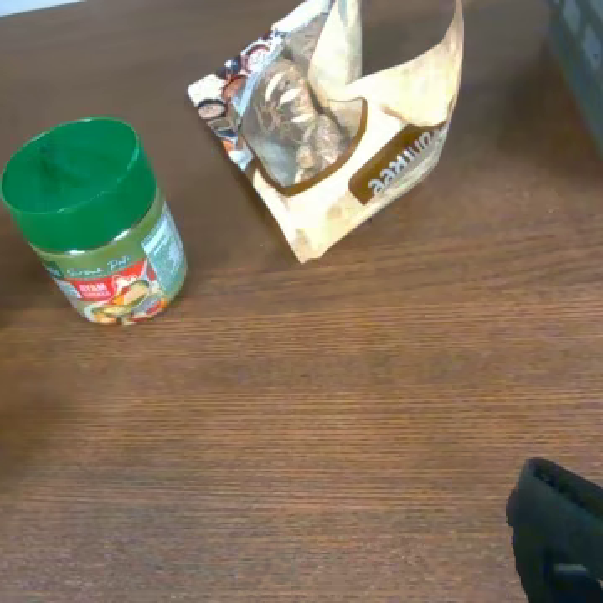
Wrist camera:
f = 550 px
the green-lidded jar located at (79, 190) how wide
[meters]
0.061 meters
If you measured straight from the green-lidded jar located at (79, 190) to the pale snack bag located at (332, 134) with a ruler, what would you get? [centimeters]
14.1 centimeters
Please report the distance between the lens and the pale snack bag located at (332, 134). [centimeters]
29.4 centimeters
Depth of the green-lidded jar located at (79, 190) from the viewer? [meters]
0.230 meters
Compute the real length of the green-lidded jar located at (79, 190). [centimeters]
10.1 centimeters
